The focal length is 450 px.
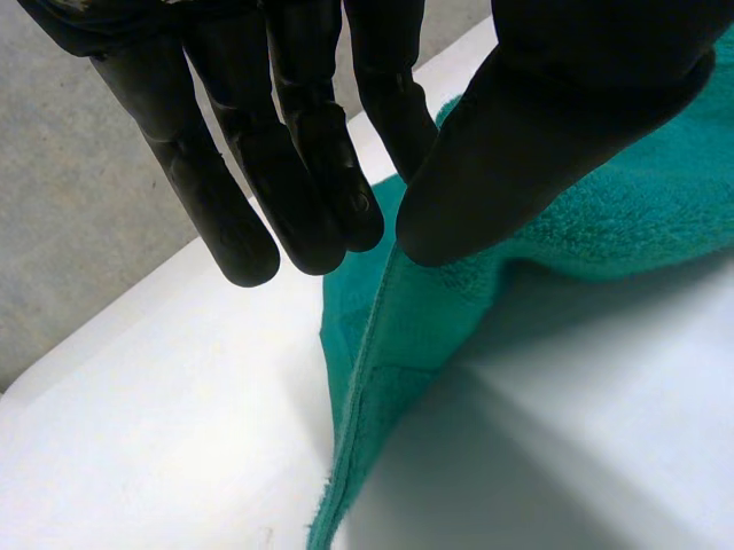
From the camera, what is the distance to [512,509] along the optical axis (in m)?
0.16

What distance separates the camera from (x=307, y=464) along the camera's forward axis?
23.4cm

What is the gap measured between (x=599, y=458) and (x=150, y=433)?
304 mm

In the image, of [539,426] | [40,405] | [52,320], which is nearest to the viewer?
[539,426]

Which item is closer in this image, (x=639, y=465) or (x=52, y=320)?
(x=639, y=465)

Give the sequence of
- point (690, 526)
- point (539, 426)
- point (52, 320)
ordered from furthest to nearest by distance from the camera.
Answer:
point (52, 320) > point (539, 426) > point (690, 526)

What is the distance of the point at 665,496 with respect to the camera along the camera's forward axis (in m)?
0.15

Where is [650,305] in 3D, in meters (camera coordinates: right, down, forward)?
(0.126, 0.012, 0.199)

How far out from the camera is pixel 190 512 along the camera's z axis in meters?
0.25

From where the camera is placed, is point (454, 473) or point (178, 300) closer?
point (454, 473)

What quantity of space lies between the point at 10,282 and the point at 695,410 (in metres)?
0.77

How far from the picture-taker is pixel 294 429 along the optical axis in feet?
0.85

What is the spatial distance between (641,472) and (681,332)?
6.4 centimetres

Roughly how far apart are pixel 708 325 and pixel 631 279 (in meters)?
0.04

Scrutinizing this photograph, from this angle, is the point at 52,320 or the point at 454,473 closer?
the point at 454,473

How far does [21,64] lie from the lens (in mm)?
554

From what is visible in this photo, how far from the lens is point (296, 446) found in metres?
0.25

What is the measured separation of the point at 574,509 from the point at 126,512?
0.26 meters

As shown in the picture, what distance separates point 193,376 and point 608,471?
30.7 centimetres

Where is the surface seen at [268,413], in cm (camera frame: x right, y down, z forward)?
(-6.2, 8.4, 28.1)

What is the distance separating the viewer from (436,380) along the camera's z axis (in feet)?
0.72

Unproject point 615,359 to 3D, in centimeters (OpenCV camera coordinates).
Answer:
(10.4, 3.4, 18.8)

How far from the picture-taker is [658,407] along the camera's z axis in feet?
0.55
